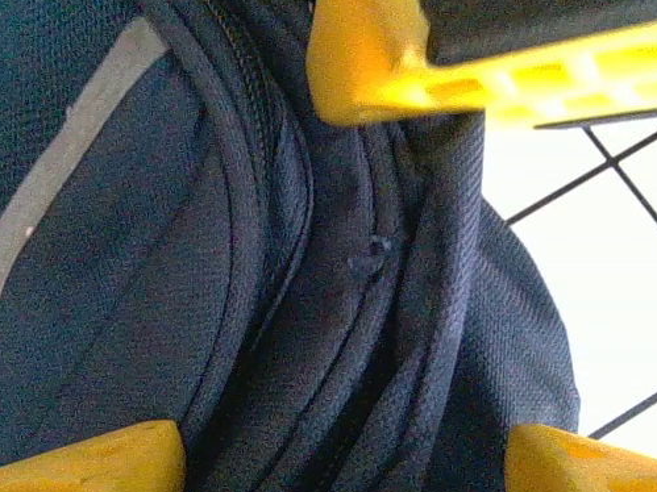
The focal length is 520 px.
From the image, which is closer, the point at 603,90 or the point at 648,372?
the point at 603,90

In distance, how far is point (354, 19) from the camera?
0.247 feet

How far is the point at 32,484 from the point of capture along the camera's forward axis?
70 millimetres

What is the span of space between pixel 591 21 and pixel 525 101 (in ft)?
0.094

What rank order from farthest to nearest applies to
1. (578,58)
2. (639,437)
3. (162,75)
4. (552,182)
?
(552,182) > (639,437) > (162,75) > (578,58)

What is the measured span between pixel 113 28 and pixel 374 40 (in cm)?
11.1

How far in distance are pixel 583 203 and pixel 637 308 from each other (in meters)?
0.055

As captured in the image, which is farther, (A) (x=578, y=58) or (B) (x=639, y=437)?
(B) (x=639, y=437)

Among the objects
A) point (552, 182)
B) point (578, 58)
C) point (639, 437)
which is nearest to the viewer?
point (578, 58)

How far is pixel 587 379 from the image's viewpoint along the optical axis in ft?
0.750

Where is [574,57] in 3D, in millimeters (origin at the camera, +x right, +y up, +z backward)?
(29, 22, -61)

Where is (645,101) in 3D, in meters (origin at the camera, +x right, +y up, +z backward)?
(0.049, 0.022, -0.079)

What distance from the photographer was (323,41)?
3.41 inches

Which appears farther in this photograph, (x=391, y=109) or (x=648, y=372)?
(x=648, y=372)

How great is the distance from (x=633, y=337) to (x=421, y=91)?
8.30 inches

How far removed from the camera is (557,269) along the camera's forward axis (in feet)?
0.797

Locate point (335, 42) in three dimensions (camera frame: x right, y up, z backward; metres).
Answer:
(0.001, 0.032, -0.083)

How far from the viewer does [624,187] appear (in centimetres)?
25.1

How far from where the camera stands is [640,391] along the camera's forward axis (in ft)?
0.740

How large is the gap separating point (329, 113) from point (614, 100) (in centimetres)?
4.5

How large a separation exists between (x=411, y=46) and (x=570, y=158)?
0.729 feet

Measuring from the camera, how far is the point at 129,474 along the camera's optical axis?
0.071 m

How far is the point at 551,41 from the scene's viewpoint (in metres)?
0.056
